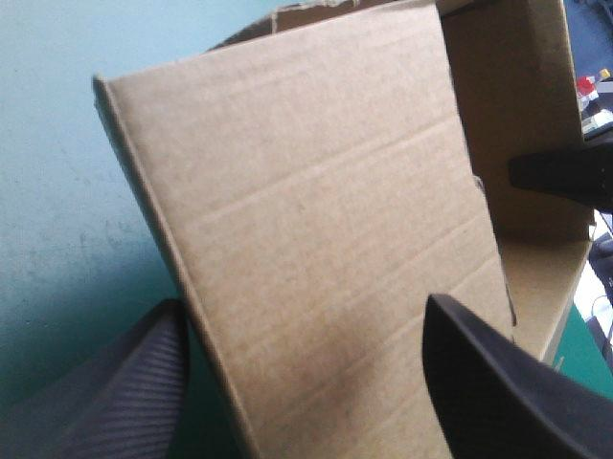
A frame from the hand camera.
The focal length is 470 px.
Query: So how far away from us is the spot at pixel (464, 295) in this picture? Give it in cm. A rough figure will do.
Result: 16 cm
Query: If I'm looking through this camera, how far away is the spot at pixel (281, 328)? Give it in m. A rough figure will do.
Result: 0.12 m
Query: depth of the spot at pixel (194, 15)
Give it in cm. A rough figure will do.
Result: 52 cm
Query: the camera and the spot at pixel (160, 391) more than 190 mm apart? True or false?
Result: false
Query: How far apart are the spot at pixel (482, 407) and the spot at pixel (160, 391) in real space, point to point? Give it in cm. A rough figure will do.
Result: 6 cm
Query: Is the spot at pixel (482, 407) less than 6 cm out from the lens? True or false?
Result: false
